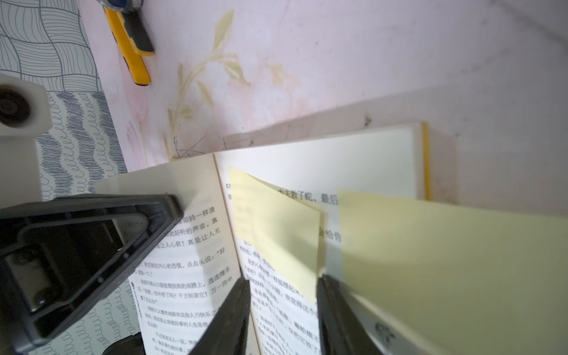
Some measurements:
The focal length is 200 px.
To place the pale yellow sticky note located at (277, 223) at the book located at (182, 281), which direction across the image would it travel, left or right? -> left
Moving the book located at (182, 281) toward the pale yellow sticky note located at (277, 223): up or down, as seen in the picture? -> up
